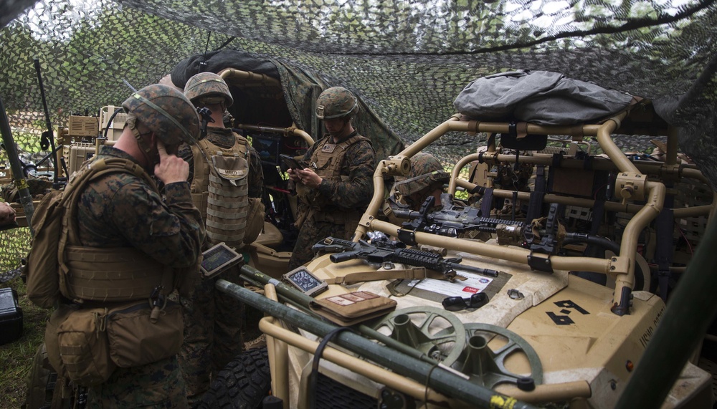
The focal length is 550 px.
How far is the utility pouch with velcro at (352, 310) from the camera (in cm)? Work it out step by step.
Endpoints: (318, 315), (395, 300)
Real span: about 29.9 cm
Apparent span = sqrt((395 - 318)^2 + (315 - 300)^2) = 78 px
Depth = focal length * real span / apparent span = 550 * 29.9 / 78 = 210.8 cm
